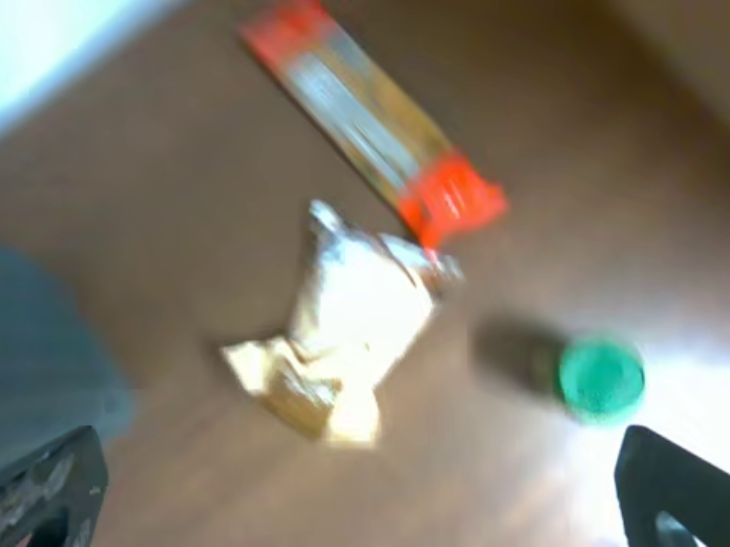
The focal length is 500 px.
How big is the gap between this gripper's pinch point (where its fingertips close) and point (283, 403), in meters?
0.331

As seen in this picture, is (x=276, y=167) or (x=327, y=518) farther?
(x=276, y=167)

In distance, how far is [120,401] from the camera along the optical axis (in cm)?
48.1

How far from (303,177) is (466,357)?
0.241 m

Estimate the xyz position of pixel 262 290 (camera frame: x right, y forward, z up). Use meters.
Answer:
(-0.102, 0.490, -0.017)

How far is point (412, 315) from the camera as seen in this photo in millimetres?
462

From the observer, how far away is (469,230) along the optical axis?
483 millimetres

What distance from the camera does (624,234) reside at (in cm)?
47.3

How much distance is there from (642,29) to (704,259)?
0.241 m

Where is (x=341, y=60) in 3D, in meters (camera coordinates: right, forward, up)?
(-0.023, 0.483, 0.210)

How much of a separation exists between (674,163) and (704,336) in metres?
0.169

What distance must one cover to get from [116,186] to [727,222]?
61.2 centimetres

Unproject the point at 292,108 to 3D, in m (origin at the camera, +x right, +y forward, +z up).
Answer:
(-0.075, 0.514, 0.172)

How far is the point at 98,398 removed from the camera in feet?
1.507

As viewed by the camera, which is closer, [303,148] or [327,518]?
[327,518]

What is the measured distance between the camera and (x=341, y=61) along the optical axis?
1.582 feet

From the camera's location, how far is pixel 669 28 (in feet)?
1.546

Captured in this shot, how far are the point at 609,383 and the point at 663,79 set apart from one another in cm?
32.2

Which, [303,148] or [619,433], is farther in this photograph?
[303,148]

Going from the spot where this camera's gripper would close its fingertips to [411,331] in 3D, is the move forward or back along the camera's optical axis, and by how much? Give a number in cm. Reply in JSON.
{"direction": "forward", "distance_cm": 37.6}

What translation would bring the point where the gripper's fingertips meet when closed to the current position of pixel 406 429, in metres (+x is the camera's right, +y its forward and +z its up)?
(0.039, 0.367, -0.111)

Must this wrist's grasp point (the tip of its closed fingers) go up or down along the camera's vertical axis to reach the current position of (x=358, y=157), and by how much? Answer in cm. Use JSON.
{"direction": "up", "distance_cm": 14.8}

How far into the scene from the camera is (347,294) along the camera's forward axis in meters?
0.456

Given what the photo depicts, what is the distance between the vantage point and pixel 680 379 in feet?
1.480

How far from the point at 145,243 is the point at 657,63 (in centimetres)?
55.2
